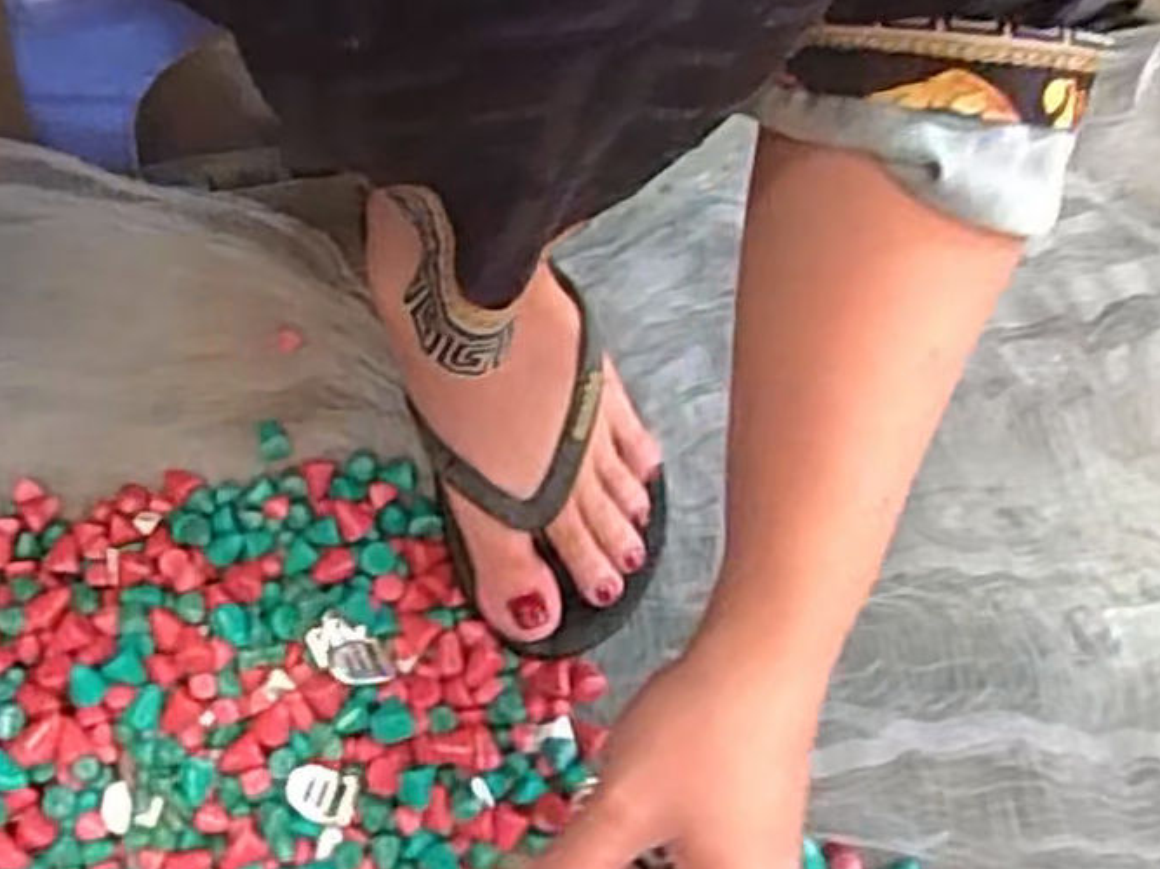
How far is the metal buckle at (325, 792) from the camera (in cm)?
45.0
